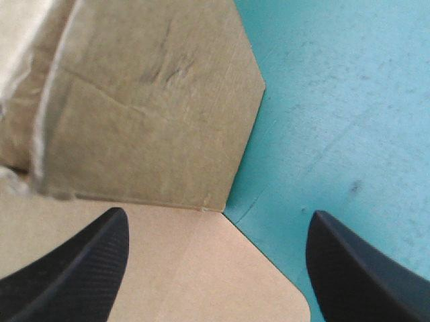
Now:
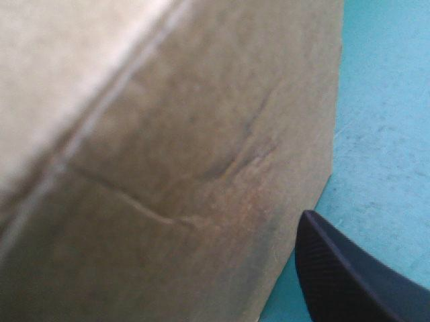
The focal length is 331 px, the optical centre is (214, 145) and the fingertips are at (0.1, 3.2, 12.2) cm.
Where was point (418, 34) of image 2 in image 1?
out of view
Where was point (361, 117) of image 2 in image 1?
[287, 36]
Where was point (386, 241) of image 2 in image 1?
[308, 132]
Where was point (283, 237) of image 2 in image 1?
[228, 139]
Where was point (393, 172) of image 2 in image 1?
[313, 78]
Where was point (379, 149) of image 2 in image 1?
[302, 61]
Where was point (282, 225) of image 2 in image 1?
[224, 127]
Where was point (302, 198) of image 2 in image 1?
[237, 107]
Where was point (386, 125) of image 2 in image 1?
[307, 40]
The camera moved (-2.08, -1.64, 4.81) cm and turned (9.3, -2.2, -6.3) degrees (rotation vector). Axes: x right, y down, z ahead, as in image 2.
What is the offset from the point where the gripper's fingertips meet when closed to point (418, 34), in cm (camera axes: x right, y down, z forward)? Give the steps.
Match in image 1: out of view, so can't triangulate
Depth ≈ 21.7 cm
Right of the camera ≈ 13.2 cm
Down from the camera ≈ -7.2 cm
Offset = (right, down, depth) - fingertips = (13.2, -7.2, 21.7) - (0.1, 3.2, 12.2) = (13.1, -10.4, 9.5) cm
Between the fingers? no
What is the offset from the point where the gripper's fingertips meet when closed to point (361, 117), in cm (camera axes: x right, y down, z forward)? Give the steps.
Match in image 1: (287, 36)
Lens distortion: small
Corrected for the turn = (287, 36) rotated by (-9.3, 2.2, 6.3) degrees = (306, 101)
Parallax in x = 306 - 361 = -55 px
Pixels from centre = 306 - 214 = 92 px
Depth = (focal length × move right - pixels from centre × move ahead) / parallax = (331 × (-2.08) - 92 × 4.81) / (-55) = (-688.48 - 442.52) / (-55) = -1131 / (-55) = 20.6 cm
Right of the camera = (x - centre x) × depth / focal length = (361 - 214) × 20.6 / 331 = 9.1 cm
Down from the camera = (y - centre y) × depth / focal length = (117 - 145) × 20.6 / 331 = -1.7 cm
Offset = (right, down, depth) - fingertips = (9.1, -1.7, 20.6) - (0.1, 3.2, 12.2) = (9.0, -4.9, 8.4) cm
Between the fingers? no
